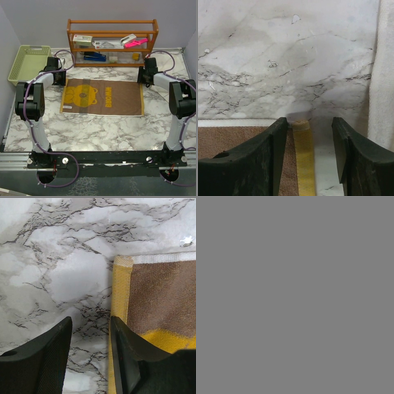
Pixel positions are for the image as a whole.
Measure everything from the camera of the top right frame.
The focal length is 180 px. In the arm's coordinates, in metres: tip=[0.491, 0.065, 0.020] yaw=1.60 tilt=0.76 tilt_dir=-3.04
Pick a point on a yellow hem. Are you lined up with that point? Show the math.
Yellow hem: pixel (304, 155)
Going straight down, the gripper lands at: (310, 119)
Error right in the image ≈ -0.006 m
Error up in the image ≈ -0.032 m
Image right, in the arm's axes = (cos(yaw), sin(yaw)) = (cos(1.60), sin(1.60)) = (-0.029, 1.000)
Image up, in the arm's axes = (-sin(yaw), cos(yaw)) = (-1.000, -0.029)
Move = error right * image right + error up * image up = -0.006 * (-0.029, 1.000) + (-0.032) * (-1.000, -0.029) = (0.032, -0.005) m
Goal = tip + move = (0.491, 0.065) + (0.032, -0.005) = (0.523, 0.060) m
Distance to move = sqrt(0.032^2 + (-0.005)^2) = 0.032 m
Lined up (within 0.02 m)? 0.032 >= 0.02, so no
